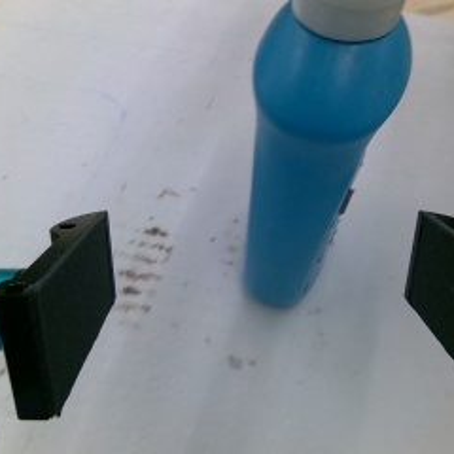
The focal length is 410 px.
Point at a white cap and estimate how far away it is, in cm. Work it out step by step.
Pixel: (350, 21)
Endpoints: (299, 20), (396, 20)
Apparent span = 396 − 299 = 97 px
Actual span ≈ 3.1 cm
Distance from the camera = focal length × actual span ÷ apparent span = 410 × 3.1 ÷ 97 = 13.1 cm
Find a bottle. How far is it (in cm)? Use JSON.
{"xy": [331, 65], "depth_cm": 13.6}
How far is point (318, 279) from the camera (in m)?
0.269
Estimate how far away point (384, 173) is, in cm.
31.3
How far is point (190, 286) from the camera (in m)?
0.267
